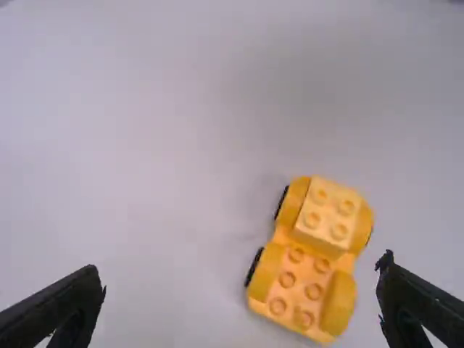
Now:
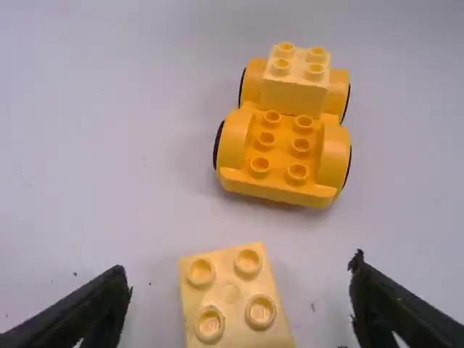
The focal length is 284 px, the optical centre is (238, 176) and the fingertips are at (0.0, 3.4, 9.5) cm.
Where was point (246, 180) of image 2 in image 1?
[266, 315]
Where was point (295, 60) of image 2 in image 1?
[326, 211]
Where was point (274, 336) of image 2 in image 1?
out of view
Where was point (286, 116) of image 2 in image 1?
[310, 255]
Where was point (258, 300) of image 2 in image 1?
out of view
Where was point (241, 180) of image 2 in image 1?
[262, 313]
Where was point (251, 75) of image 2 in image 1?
[291, 202]
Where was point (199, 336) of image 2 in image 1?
out of view
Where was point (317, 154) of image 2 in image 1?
[327, 302]
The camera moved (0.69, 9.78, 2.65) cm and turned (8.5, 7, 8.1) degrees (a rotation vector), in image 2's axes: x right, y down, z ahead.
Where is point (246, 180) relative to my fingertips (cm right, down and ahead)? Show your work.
In image 1: (266, 315)
Lens distortion: small
Without the rotation = (266, 315) rotated by (-8.5, -7, -8.1) degrees = (256, 367)
Disparity in y = 367 - 180 = 187 px
Pixels from centre = 367 - 176 = 191 px
Depth = (focal length * move down - pixels from centre * move ahead) / disparity = (284 * 9.78 - 191 * 2.65) / 187 = (2777.52 - 506.15) / 187 = 2271.37 / 187 = 12.1 cm
Right of the camera = (x - centre x) * depth / focal length = (246 - 238) * 12.1 / 284 = 0.3 cm
Down from the camera = (y - centre y) * depth / focal length = (180 - 176) * 12.1 / 284 = 0.2 cm
Offset = (right, down, depth) - fingertips = (0.3, 0.2, 12.1) - (0.0, 3.4, 9.5) = (0.3, -3.2, 2.6) cm
If I closed now, would that point be between the fingertips? no
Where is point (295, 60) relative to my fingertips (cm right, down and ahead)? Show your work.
In image 1: (326, 211)
Lens distortion: small
Without the rotation = (326, 211) rotated by (-8.5, -7, -8.1) degrees = (298, 243)
Disparity in y = 243 - 60 = 183 px
Pixels from centre = 243 - 176 = 67 px
Depth = (focal length * move down - pixels from centre * move ahead) / disparity = (284 * 9.78 - 67 * 2.65) / 183 = (2777.52 - 177.55) / 183 = 2599.97 / 183 = 14.2 cm
Right of the camera = (x - centre x) * depth / focal length = (295 - 238) * 14.2 / 284 = 2.9 cm
Down from the camera = (y - centre y) * depth / focal length = (60 - 176) * 14.2 / 284 = -5.8 cm
Offset = (right, down, depth) - fingertips = (2.9, -5.8, 14.2) - (0.0, 3.4, 9.5) = (2.9, -9.2, 4.7) cm
If I closed now, would that point be between the fingertips? no
